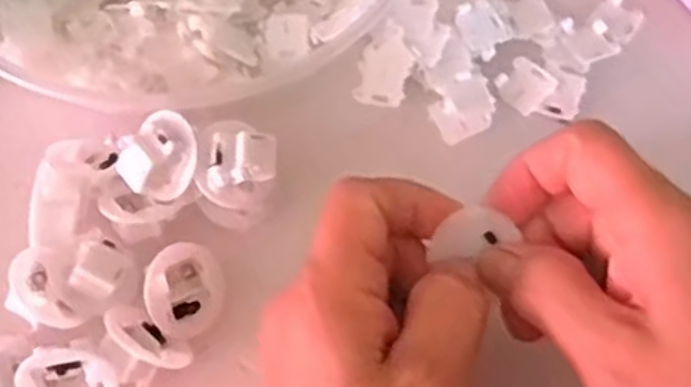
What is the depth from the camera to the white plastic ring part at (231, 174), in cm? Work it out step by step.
Edge pixels: (237, 121), (237, 229)
Real size parallel to the image plane ≈ 4.0 cm
Apparent size = 229 − 121 = 108 px
Focal length ≈ 860 px
Distance = focal length × real size / apparent size = 860 × 4.0 / 108 = 31.9 cm
